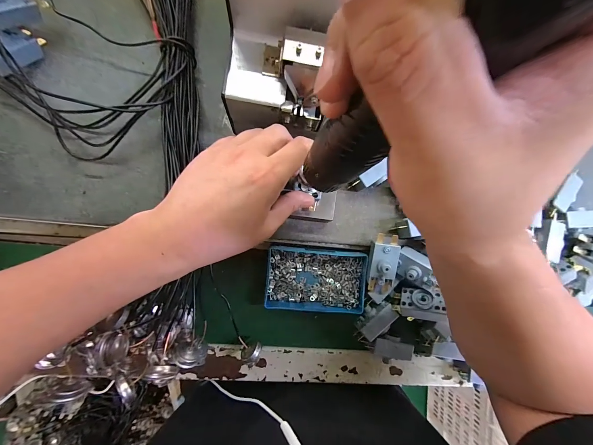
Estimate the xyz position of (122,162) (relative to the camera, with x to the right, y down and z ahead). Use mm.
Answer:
(-187, -64, 276)

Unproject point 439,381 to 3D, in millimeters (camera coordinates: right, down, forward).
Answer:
(180, 201, 327)

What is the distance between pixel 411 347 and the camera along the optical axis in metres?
0.303

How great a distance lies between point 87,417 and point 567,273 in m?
0.901

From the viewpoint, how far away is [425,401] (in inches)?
41.16

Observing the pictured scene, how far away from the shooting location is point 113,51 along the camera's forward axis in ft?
0.924

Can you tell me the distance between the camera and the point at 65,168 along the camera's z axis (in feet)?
0.878

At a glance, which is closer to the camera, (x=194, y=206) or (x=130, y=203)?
(x=194, y=206)

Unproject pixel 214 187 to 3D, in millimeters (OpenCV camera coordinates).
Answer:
(-57, -24, 179)

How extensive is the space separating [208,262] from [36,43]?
303 mm

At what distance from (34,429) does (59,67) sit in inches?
25.99

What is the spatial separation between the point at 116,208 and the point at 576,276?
517 mm

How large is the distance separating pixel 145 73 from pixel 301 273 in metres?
0.289

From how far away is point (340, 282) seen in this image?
313 millimetres

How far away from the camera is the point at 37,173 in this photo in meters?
0.264

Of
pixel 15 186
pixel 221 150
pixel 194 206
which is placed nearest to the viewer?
pixel 194 206

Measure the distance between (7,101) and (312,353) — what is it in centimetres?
42.9

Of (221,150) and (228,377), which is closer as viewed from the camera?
(221,150)

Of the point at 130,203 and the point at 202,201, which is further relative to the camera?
the point at 130,203

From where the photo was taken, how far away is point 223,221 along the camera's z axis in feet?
0.575

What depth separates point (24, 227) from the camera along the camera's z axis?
28.7 cm

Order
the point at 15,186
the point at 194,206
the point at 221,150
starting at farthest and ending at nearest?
the point at 15,186 → the point at 221,150 → the point at 194,206

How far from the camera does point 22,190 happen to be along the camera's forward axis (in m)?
0.261
